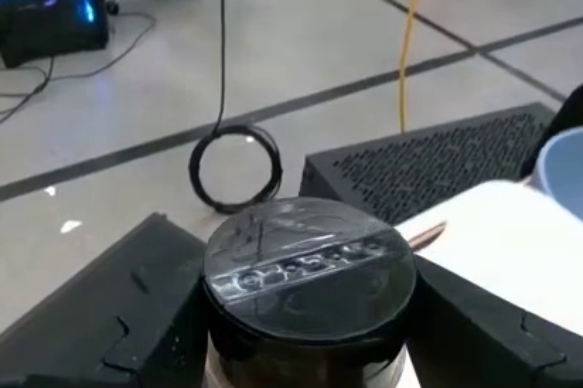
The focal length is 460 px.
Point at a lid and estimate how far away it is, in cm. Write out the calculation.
Position in the image: (307, 264)
Edges: (212, 307), (405, 307)
Apparent size = 405 - 212 = 193 px
Physical size: about 3.5 cm
Depth = focal length * physical size / apparent size = 460 * 3.5 / 193 = 8.3 cm
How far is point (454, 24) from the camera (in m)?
2.598
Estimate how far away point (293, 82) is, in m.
2.025
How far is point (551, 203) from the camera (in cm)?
21.9
